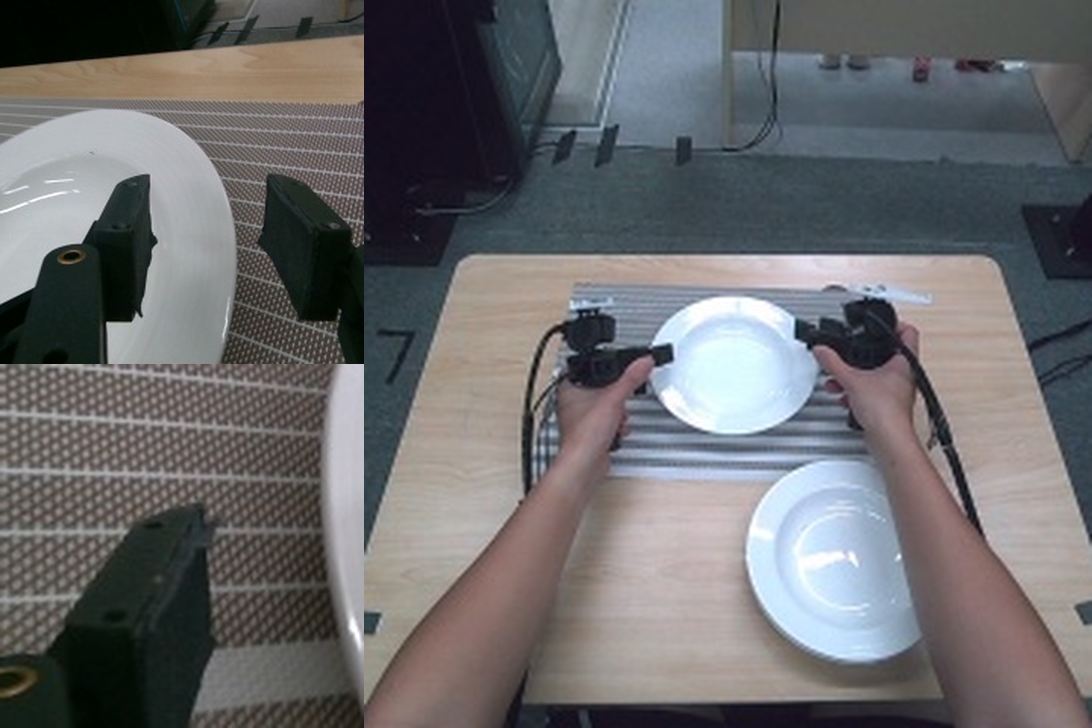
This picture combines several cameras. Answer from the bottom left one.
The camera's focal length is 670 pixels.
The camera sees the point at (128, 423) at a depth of 14.6 cm.
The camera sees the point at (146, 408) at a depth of 14.9 cm.
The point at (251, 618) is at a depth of 13.7 cm.
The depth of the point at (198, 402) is 15.3 cm.
